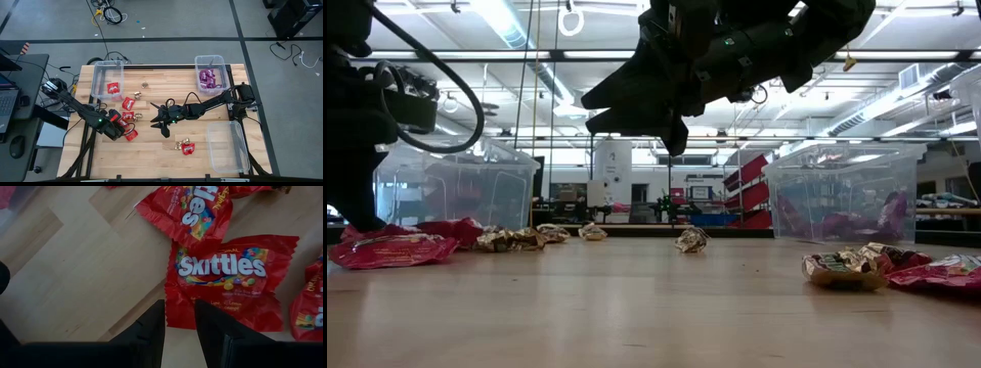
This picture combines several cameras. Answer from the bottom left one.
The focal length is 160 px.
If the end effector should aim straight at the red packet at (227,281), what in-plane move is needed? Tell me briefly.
3 cm right and 2 cm up, roughly.
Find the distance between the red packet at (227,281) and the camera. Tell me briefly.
Approximately 11 cm.
